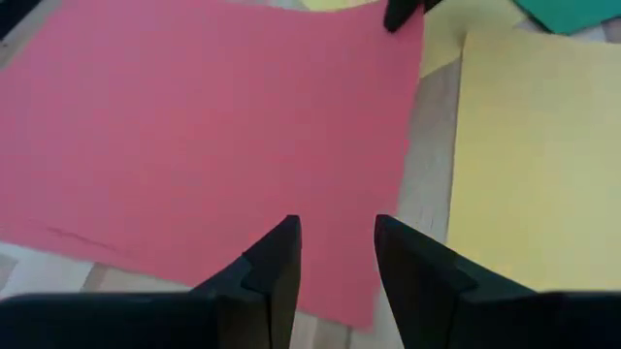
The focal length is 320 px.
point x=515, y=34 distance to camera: 10.1 inches
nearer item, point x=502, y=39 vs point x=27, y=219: Point x=27, y=219
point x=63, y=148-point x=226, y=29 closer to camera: Point x=63, y=148
